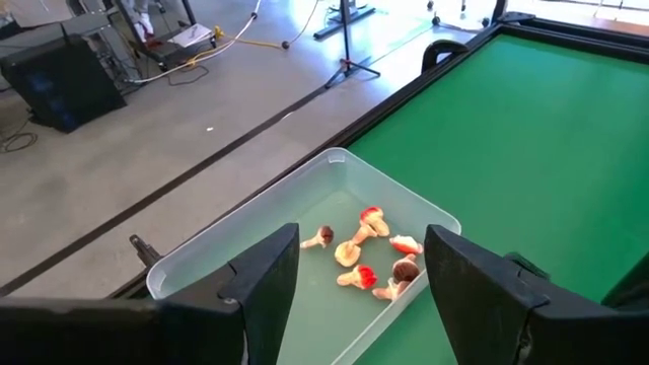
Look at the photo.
Which is nearer to us in this shot, point (x=57, y=268) or point (x=170, y=160)?
=> point (x=57, y=268)
Which is nearer to us in this shot, point (x=92, y=150) or point (x=435, y=337)?
=> point (x=435, y=337)
Which is nearer to us in this shot, point (x=406, y=122) or point (x=19, y=189)?
=> point (x=406, y=122)
depth of point (x=169, y=84)
=> 2.54 m
how far apart point (x=435, y=337) and point (x=92, y=150)
=> 2.38 m
